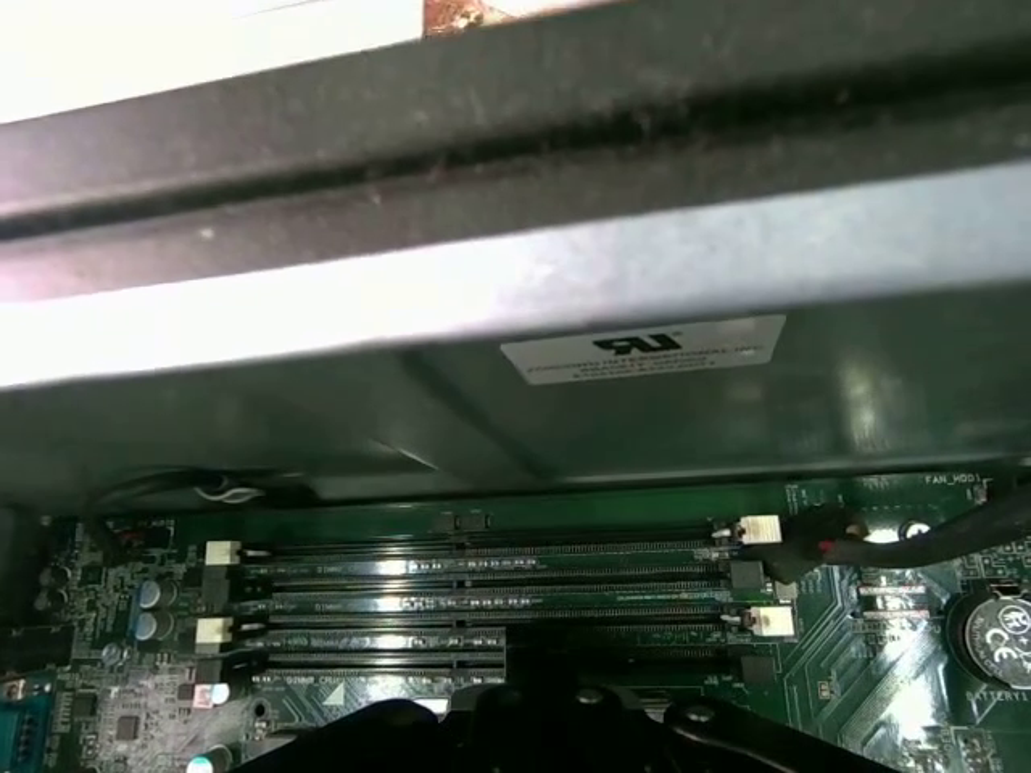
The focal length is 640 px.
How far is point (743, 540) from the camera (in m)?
0.150
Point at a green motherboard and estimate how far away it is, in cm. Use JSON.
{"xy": [345, 607], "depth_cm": 17.9}
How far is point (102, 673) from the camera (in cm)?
19.2
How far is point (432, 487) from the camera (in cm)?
17.5
